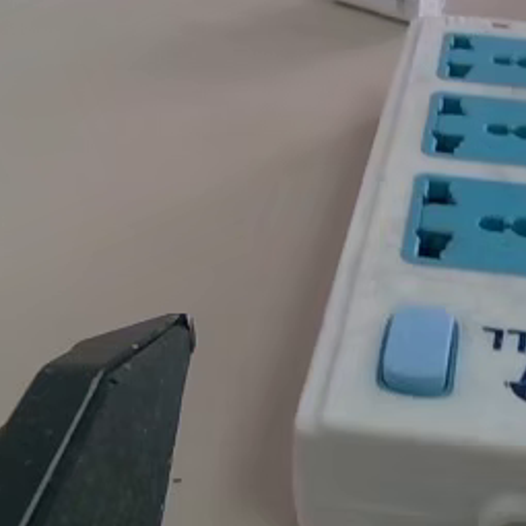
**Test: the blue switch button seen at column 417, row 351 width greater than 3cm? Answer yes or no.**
no

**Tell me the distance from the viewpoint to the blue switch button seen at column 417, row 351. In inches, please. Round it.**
5

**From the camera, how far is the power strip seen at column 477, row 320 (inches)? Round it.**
6

